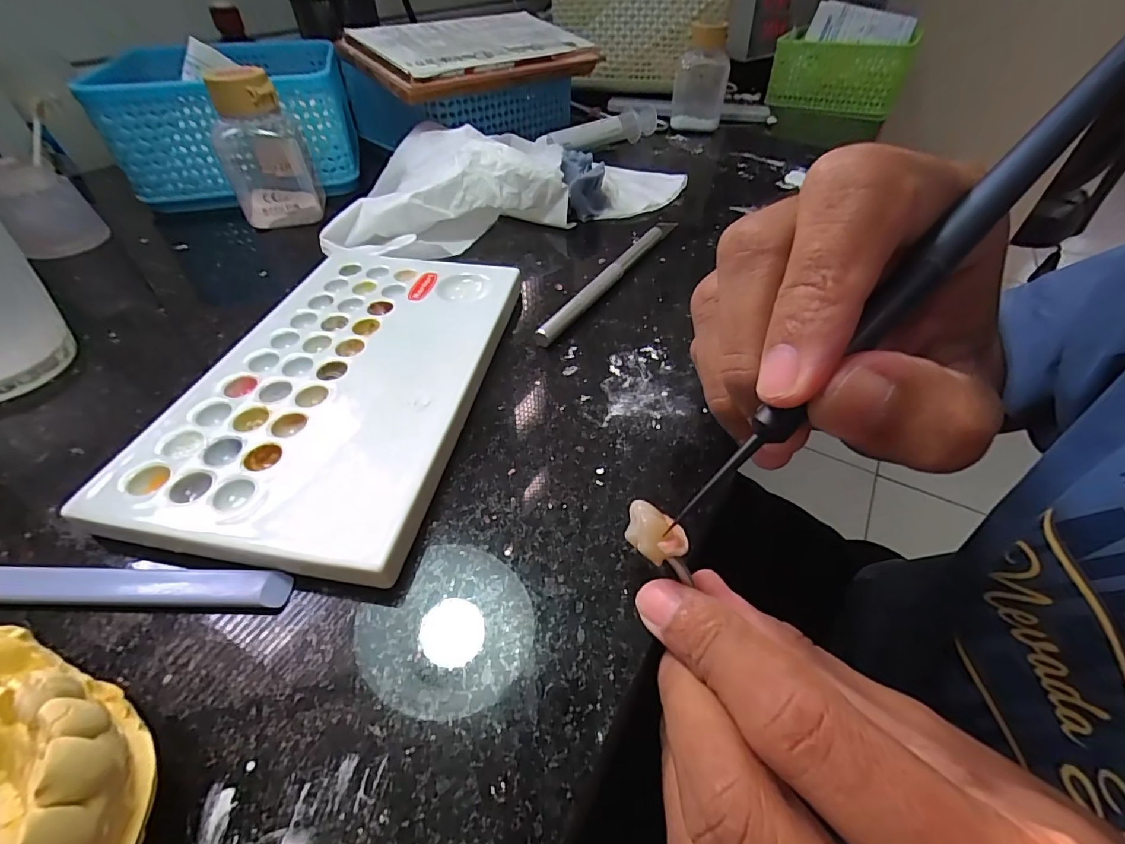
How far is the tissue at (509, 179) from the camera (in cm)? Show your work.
Endpoints: (321, 247), (686, 177)
Real size ≈ 22.1 cm
Size in the image = √((686 − 321)² + (247 − 177)²) = 372 px
Focal length ≈ 470 px
Depth = focal length × real size ÷ size in the image = 470 × 22.1 ÷ 372 = 27.9 cm
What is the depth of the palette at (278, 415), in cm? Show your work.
Endpoints: (62, 515), (517, 270)
Real size ≈ 19.4 cm
Size in the image = √((517 − 62)² + (515 − 270)²) = 517 px
Depth = focal length × real size ÷ size in the image = 470 × 19.4 ÷ 517 = 17.6 cm
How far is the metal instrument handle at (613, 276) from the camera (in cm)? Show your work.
Endpoints: (537, 344), (670, 222)
Real size ≈ 9.0 cm
Size in the image = √((670 − 537)² + (344 − 222)²) = 180 px
Depth = focal length × real size ÷ size in the image = 470 × 9.0 ÷ 180 = 23.5 cm
